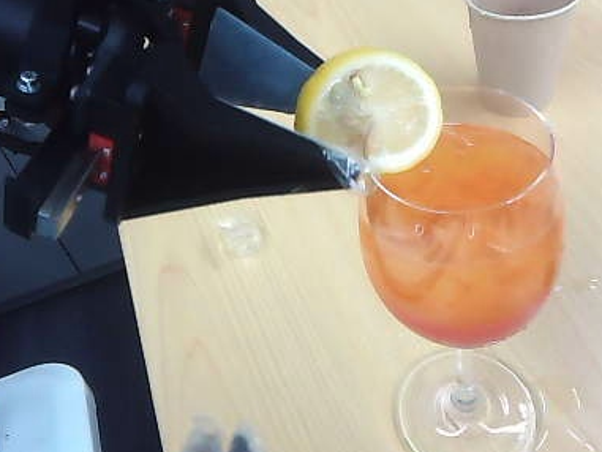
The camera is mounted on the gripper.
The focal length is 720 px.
<question>Tell which is farther away: the paper cup @ <522, 24> or the goblet @ <462, 218>.</question>
<answer>paper cup</answer>
<question>In terms of depth, which comes first from the camera: the surface at <457, 184> or the surface at <307, 446>?</question>
<answer>surface at <457, 184></answer>
<question>between the surface at <212, 116> and the surface at <375, 226> which is further from camera</question>
<answer>surface at <375, 226></answer>
<question>Is the surface at <106, 16> farther from the camera than the yellow lemon slice @ <373, 108>, or is it the other way around?</question>
<answer>yellow lemon slice @ <373, 108></answer>
<question>Please tell me the depth of the surface at <168, 236> as seen from the camera. I need it in cm. Digits only.</question>
<answer>51.6</answer>
<question>Please report the distance between the lens and the surface at <95, 340>. I need it in cm. Digits only.</question>
<answer>134.9</answer>
<question>what is distance between the surface at <95, 340> and the goblet @ <462, 218>
I need it in cm. Digits only.</question>
<answer>121.4</answer>
